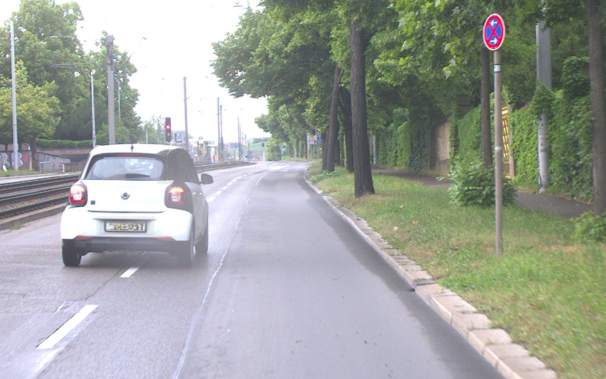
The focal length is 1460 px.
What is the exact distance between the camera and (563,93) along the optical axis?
37.3 m

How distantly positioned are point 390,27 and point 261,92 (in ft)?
118

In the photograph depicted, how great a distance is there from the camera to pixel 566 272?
14.4 metres

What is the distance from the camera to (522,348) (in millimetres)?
10487

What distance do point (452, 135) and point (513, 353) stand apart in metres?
55.0

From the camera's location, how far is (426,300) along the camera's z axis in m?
14.7

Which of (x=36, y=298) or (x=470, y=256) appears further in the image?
(x=470, y=256)

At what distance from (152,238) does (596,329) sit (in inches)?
308

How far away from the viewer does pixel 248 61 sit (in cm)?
6588

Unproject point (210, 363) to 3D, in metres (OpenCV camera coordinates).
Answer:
(-0.65, 1.23, 10.37)

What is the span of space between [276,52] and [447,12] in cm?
3876

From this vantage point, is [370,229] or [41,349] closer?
[41,349]

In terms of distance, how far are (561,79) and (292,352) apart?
2740 centimetres

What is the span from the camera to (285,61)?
2586 inches

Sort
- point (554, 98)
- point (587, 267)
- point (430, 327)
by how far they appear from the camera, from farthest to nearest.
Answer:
point (554, 98) → point (587, 267) → point (430, 327)

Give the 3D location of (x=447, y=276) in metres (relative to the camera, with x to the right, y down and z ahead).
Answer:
(1.54, 0.92, 15.69)

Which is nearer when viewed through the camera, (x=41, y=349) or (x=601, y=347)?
(x=601, y=347)

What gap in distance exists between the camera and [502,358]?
10.2 meters

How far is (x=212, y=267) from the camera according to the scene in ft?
60.8

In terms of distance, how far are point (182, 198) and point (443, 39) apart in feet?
44.4

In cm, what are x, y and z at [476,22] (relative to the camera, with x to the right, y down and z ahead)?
(295, -280, 2477)

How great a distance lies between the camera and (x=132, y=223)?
17.1m

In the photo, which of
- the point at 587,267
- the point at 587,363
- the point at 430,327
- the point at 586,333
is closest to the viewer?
the point at 587,363
